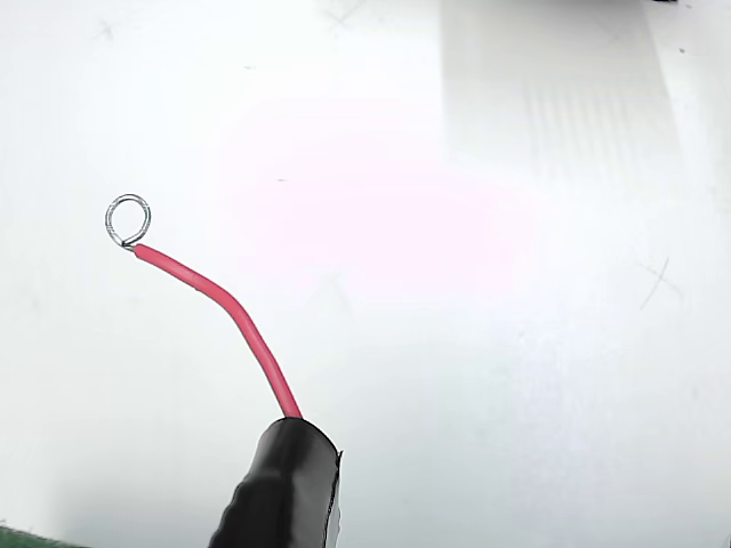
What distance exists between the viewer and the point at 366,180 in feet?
0.892

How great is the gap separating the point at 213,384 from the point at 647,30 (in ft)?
0.738

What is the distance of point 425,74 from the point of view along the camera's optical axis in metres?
0.292

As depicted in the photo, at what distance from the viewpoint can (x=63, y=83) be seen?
0.292m

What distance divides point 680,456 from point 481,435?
0.066m

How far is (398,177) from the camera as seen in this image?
273mm

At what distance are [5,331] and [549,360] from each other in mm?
186

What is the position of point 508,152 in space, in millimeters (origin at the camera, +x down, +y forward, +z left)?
(-45, 277, -44)

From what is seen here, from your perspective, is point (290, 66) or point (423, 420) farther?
point (290, 66)

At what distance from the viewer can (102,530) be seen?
0.219 metres

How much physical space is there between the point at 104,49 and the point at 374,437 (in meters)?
0.197

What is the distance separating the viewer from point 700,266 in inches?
10.10

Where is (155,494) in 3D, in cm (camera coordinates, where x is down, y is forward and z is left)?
(6.7, 22.5, 7.1)

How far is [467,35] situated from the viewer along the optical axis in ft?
0.987

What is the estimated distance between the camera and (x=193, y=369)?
9.55 inches

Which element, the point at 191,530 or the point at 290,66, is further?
the point at 290,66

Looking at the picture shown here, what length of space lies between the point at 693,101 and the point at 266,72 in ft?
0.560

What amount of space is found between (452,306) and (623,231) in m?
0.067

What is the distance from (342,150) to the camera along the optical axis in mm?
278

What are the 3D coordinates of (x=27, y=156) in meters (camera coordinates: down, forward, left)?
(-0.047, 0.277, 0.141)

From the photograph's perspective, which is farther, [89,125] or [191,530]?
[89,125]
